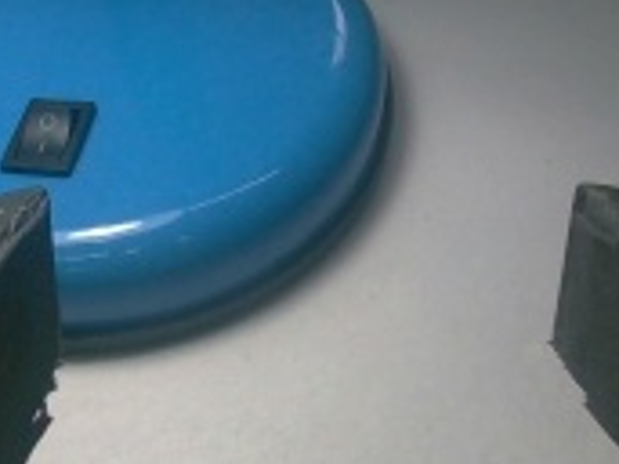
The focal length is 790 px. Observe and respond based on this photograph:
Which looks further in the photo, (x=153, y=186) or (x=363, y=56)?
(x=363, y=56)

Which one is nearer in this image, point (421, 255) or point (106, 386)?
point (106, 386)

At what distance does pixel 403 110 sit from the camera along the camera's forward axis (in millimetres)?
209

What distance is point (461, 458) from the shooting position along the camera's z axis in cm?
15.2

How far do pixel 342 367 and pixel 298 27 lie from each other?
8.2 centimetres

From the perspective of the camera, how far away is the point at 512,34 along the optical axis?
0.228 m

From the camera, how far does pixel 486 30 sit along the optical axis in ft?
0.754

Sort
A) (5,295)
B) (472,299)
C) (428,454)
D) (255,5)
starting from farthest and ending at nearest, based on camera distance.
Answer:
(255,5) → (472,299) → (428,454) → (5,295)

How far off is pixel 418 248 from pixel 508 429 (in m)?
0.046

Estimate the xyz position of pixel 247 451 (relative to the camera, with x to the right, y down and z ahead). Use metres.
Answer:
(-0.012, 0.043, 0.152)

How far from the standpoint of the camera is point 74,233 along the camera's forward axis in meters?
0.153

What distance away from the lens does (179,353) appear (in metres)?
0.164

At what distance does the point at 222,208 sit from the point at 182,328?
0.089 ft

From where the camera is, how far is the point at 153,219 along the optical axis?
0.156 metres

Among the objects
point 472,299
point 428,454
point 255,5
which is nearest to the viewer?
point 428,454

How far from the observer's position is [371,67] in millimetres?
185

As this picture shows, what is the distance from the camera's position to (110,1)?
0.641 feet

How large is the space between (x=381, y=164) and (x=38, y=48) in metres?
0.088

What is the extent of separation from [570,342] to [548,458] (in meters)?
0.059

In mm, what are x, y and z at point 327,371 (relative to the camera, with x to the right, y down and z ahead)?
(3, 29, 163)

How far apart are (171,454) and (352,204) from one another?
0.072 metres

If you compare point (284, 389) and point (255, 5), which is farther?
point (255, 5)

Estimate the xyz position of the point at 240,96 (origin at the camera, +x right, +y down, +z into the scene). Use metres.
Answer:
(-0.016, -0.030, 0.176)
